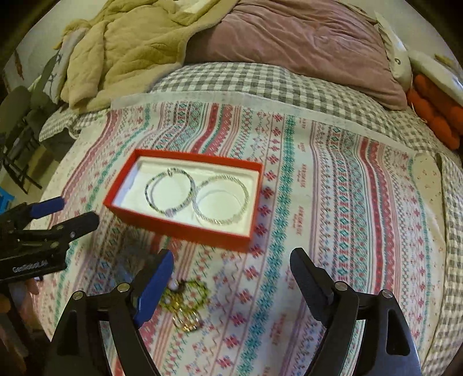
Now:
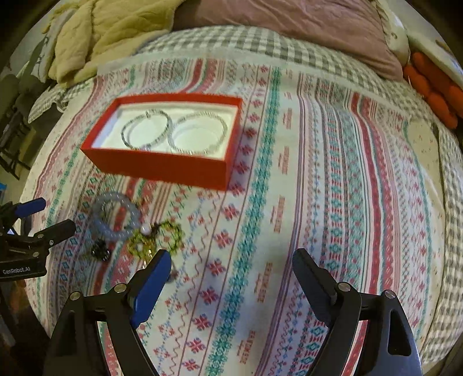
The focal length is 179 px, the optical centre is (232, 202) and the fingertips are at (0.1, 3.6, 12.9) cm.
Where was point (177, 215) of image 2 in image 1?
[203, 274]
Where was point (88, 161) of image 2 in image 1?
[107, 208]
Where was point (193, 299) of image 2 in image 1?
[218, 345]
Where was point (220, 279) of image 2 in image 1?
[241, 328]
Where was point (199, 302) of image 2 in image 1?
[223, 346]
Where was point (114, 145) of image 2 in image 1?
[138, 205]
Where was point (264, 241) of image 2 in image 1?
[280, 296]
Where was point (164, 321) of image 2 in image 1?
[191, 361]
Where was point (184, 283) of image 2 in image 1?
[209, 332]
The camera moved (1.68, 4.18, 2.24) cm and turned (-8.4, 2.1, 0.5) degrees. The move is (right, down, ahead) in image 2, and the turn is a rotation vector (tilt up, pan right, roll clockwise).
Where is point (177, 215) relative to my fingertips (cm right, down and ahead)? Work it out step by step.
Match in image 1: (203, 274)
Lens distortion: too large to triangulate
Estimated depth ~ 18.3 cm
Right of the camera ~ -5.8 cm
Down from the camera ~ 1.4 cm
From the fingertips = (right, down, depth) - fingertips = (-5.8, 1.4, 18.3) - (0.1, 3.6, 12.9) = (-5.9, -2.2, 5.4) cm
Between the fingers? no
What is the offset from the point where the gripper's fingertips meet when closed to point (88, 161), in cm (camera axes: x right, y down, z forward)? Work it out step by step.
Match in image 1: (107, 208)
Lens distortion: too large to triangulate
Estimated depth ~ 20.6 cm
Right of the camera ~ -22.6 cm
Down from the camera ~ -6.4 cm
From the fingertips = (right, down, depth) - fingertips = (-22.6, -6.4, 20.6) - (0.1, 3.6, 12.9) = (-22.7, -10.0, 7.7) cm
Between the fingers? no
